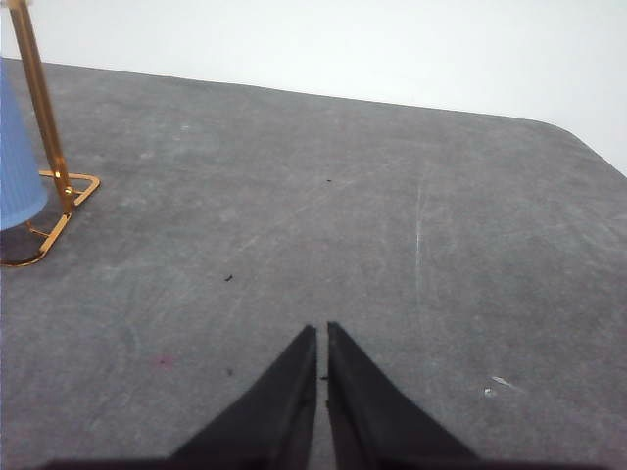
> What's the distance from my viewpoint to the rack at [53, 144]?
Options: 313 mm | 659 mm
313 mm
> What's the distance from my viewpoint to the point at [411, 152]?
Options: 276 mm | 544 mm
544 mm
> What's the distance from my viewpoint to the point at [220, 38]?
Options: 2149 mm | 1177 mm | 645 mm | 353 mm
645 mm
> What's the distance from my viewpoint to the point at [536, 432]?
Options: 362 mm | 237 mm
237 mm
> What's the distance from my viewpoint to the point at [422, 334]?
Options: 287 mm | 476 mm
287 mm
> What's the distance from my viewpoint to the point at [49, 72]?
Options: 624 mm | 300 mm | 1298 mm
624 mm
